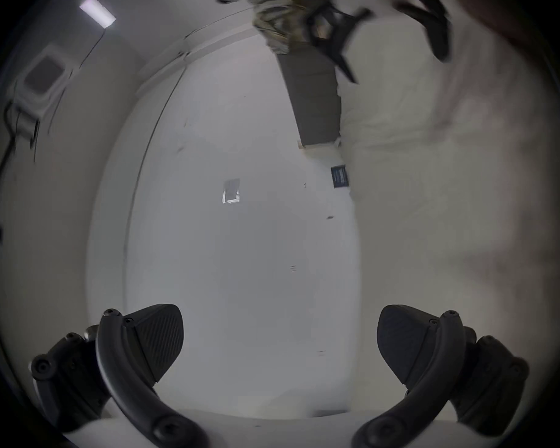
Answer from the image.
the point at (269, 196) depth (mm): 1334
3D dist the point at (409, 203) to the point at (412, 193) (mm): 28
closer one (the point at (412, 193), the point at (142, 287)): point at (412, 193)
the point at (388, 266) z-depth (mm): 511
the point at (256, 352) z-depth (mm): 1097
